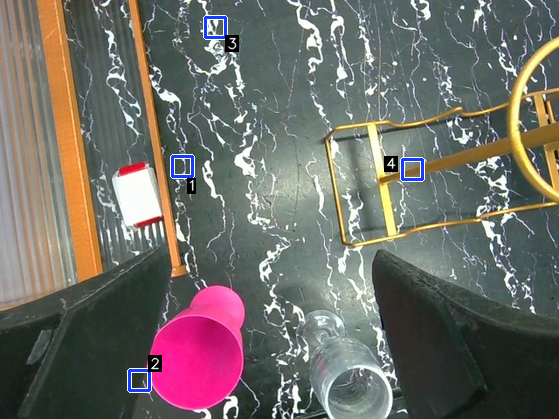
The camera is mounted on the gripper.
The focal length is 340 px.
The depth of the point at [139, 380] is 0.118 meters.
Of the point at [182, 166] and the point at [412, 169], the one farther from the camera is the point at [182, 166].
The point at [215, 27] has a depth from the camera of 0.478 meters.
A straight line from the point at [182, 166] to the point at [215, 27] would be 0.202 meters long.
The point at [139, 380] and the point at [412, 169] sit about 0.309 meters from each other.
